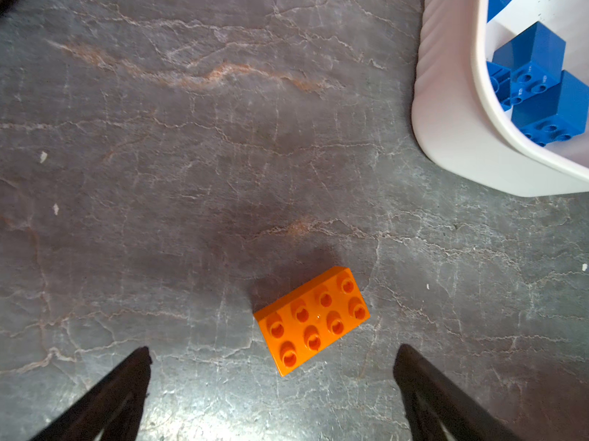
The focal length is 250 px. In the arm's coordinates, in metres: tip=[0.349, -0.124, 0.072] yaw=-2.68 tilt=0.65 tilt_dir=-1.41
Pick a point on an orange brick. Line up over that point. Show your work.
Orange brick: at (310, 321)
Spot straight below the gripper: (247, 322)
Gap right in the image ≈ 0.034 m
Gap up in the image ≈ 0.002 m
Image right, in the arm's axes = (cos(yaw), sin(yaw)) = (cos(-2.68), sin(-2.68)) = (-0.895, -0.445)
Image up, in the arm's axes = (-sin(yaw), cos(yaw)) = (0.445, -0.895)
Move = gap right * image right + gap up * image up = 0.034 * (-0.895, -0.445) + 0.002 * (0.445, -0.895) = (-0.030, -0.017) m
Goal = tip + move = (0.349, -0.124) + (-0.030, -0.017) = (0.319, -0.141) m
Distance to move = sqrt((-0.030)^2 + (-0.017)^2) = 0.034 m
Lined up already (within 0.02 m)? 0.034 >= 0.02, so no
